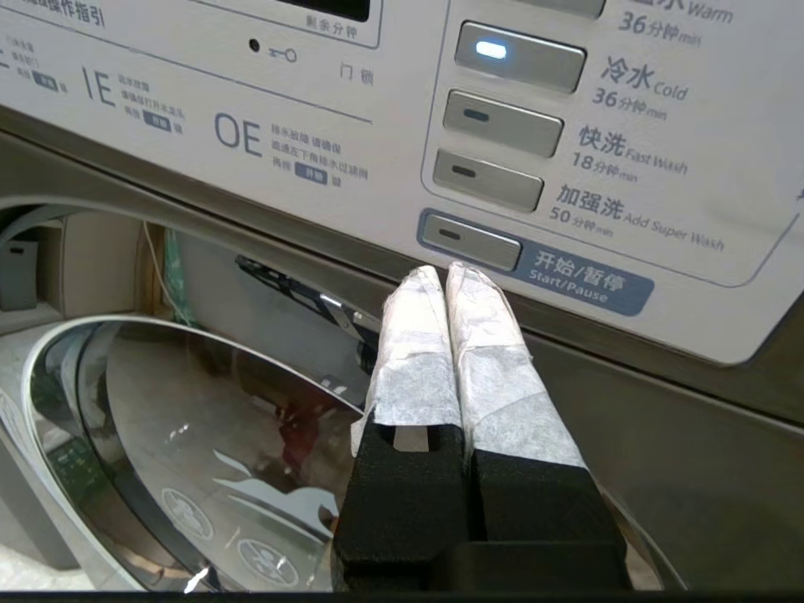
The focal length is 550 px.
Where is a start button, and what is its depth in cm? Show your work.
Pixel: (471, 244)
Opposite edges: (421, 226), (519, 259)
Size in the image = √((519 - 421)² + (259 - 226)²) = 103 px
Real size ≈ 3.0 cm
Distance from the camera = focal length · real size / size in the image = 550 · 3.0 / 103 = 16.0 cm
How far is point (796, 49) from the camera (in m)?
0.105
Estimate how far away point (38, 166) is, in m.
0.219
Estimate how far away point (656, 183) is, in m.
0.129
